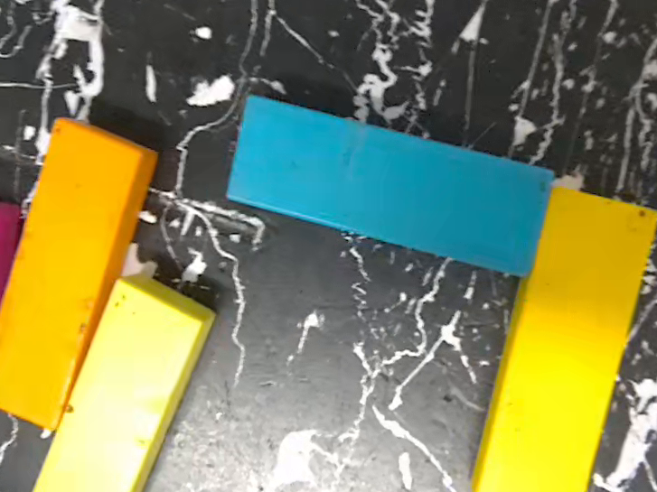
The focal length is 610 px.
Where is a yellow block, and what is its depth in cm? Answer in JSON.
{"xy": [577, 294], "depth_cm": 16.7}
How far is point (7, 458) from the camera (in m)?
0.21
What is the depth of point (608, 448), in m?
0.18
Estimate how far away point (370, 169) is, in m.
0.17
